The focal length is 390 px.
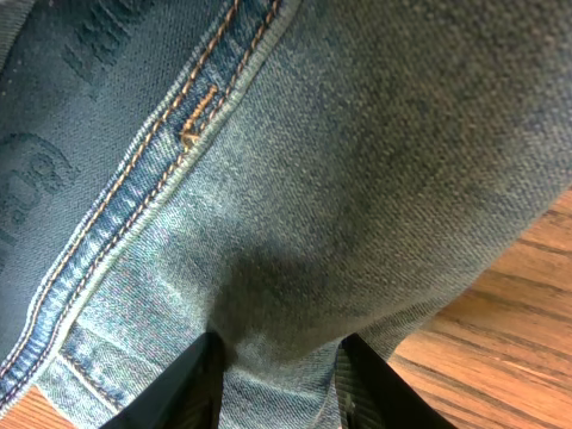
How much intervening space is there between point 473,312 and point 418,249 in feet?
0.080

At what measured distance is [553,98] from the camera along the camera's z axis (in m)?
0.070

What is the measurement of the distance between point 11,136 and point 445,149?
0.330 feet

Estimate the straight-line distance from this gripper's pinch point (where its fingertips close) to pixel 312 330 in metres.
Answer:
0.011

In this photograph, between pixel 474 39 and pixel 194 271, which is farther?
pixel 194 271

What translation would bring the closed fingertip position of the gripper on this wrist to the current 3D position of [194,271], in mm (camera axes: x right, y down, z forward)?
(-21, -20, 3)

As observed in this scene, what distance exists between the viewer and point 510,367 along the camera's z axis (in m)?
0.098

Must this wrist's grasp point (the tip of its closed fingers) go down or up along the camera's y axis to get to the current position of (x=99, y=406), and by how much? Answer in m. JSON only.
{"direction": "down", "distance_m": 0.028}

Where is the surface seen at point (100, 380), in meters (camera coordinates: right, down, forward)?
(-0.058, 0.052, 0.119)

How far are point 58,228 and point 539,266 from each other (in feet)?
0.382

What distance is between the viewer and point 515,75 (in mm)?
69

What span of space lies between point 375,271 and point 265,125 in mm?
41

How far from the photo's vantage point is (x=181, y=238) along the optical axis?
0.310 ft

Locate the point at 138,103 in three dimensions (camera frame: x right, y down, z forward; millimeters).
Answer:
(-31, -24, 81)

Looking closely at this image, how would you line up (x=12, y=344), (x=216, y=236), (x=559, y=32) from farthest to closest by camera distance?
1. (x=12, y=344)
2. (x=216, y=236)
3. (x=559, y=32)

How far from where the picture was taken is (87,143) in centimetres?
8.8

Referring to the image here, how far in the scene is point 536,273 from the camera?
0.287 ft

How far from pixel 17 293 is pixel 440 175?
0.388 feet

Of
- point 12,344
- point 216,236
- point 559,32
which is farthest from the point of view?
point 12,344

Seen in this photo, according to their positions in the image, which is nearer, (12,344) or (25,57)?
(25,57)

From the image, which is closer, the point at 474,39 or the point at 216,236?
the point at 474,39

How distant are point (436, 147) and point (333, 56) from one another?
0.087 feet

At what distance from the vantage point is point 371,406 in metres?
0.067

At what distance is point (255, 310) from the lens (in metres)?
0.098

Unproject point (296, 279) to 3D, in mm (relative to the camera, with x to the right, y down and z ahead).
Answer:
(2, 15, 92)

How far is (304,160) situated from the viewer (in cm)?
8.1

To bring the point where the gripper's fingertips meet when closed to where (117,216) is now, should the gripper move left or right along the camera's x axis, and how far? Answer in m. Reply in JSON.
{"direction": "left", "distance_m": 0.039}
